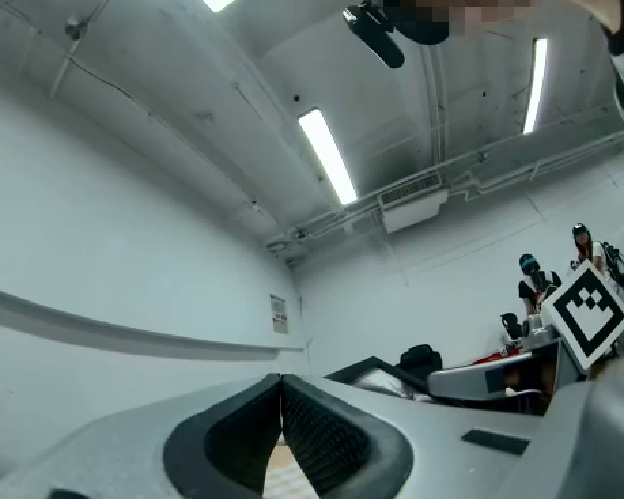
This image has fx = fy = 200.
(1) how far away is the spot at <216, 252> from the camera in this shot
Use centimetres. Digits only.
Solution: 206.7
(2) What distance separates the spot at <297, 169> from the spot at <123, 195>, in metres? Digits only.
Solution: 1.869
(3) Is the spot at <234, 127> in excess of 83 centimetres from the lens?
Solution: yes
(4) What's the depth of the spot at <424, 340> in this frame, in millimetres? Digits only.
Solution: 2516
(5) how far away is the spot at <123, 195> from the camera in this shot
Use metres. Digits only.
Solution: 1.226
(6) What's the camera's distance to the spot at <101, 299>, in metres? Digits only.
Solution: 0.835
